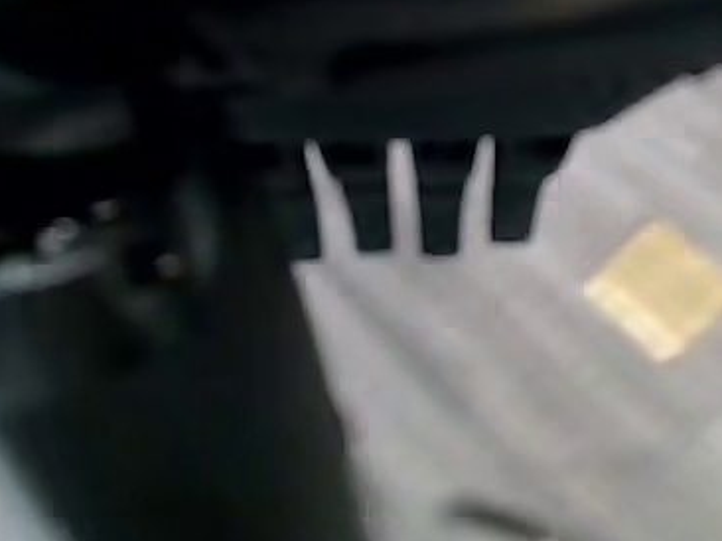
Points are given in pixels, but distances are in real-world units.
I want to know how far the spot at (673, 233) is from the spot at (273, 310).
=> ~64 cm
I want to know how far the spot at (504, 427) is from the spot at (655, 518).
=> ~16 cm
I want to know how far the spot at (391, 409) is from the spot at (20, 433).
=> ~58 cm
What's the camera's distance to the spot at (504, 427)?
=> About 61 cm.
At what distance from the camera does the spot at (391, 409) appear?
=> It's roughly 65 cm from the lens.
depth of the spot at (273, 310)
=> About 10 cm.
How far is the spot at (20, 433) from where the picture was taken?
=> 9 cm.
